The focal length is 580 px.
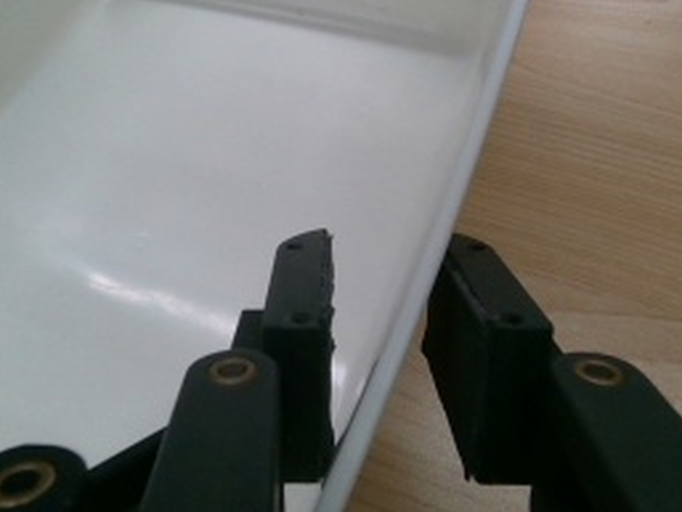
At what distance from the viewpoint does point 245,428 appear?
6.2 centimetres

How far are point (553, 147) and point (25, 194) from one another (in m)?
0.194

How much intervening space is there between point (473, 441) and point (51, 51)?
24.8 cm

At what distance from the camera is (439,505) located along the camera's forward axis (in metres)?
0.151

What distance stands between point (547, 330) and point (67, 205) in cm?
18.7

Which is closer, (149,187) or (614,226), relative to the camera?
(614,226)

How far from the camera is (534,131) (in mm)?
208

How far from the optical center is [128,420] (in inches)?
6.58

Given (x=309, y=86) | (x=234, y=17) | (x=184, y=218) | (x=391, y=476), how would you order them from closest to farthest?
(x=391, y=476) → (x=184, y=218) → (x=309, y=86) → (x=234, y=17)

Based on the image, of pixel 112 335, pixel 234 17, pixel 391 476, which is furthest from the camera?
pixel 234 17

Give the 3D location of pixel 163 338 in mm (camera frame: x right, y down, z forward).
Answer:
(-55, 26, 180)

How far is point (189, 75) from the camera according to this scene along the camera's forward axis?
0.237 m

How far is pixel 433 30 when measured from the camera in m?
0.233

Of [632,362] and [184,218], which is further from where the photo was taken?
[184,218]

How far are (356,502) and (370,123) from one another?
0.438ft

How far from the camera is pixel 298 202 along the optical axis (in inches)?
8.00

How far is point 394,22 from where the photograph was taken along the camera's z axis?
0.237 metres

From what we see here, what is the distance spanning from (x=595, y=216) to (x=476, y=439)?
13.4 centimetres

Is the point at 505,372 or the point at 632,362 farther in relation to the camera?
the point at 632,362

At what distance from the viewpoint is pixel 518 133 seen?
20.9cm

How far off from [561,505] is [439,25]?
20.3 cm

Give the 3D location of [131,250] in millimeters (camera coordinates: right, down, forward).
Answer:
(-72, -2, 198)

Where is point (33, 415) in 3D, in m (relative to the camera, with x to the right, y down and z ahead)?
(-0.092, 0.047, 0.170)
